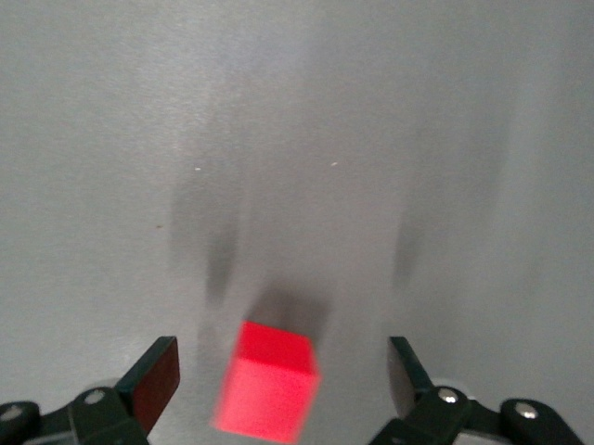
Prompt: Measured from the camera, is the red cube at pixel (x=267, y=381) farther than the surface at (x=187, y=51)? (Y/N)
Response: N

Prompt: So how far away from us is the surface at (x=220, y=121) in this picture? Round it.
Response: 18 centimeters

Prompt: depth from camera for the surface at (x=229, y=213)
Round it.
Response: 18 centimeters

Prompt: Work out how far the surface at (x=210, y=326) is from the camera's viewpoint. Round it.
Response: 18 centimeters

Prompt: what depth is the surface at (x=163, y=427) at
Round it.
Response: 19 centimeters

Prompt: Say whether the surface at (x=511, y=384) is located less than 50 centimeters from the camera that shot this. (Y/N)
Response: Y

